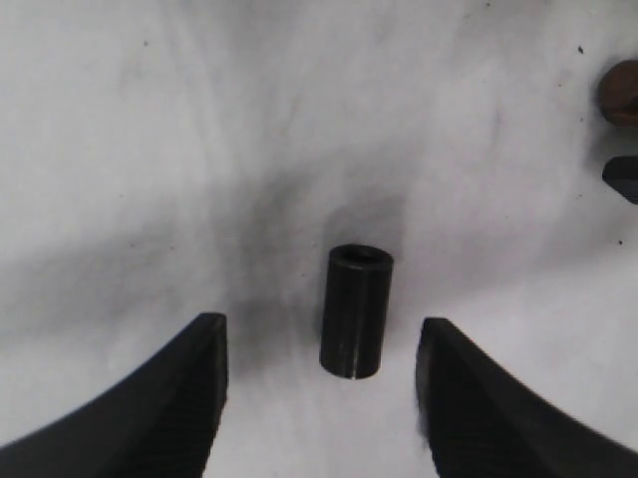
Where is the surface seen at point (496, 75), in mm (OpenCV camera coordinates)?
(48, -38, 133)

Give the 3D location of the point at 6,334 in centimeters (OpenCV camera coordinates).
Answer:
(-7.6, 2.8, 12.1)

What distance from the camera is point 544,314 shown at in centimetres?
16.5

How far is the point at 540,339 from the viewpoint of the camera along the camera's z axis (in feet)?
0.553

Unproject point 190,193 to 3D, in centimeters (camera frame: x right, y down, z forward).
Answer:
(-3.2, -0.6, 12.1)

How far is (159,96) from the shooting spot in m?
0.112

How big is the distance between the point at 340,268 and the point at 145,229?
0.163 feet

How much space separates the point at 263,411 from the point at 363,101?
9.5 centimetres

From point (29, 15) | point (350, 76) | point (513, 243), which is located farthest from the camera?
point (513, 243)

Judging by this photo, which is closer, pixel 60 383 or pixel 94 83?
pixel 94 83

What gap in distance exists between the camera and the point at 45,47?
10.4 cm

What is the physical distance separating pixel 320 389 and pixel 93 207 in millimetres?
84

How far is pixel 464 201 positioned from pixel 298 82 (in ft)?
0.196

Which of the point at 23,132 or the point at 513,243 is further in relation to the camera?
the point at 513,243

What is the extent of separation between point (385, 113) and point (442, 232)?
40mm

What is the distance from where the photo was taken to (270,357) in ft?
0.467

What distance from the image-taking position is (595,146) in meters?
0.149

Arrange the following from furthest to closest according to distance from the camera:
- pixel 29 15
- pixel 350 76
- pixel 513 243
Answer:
1. pixel 513 243
2. pixel 350 76
3. pixel 29 15

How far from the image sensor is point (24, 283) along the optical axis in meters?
0.118

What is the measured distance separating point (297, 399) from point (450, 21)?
0.376ft

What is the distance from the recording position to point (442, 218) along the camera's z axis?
14.3 cm

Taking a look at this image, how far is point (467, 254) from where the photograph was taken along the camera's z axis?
0.490ft
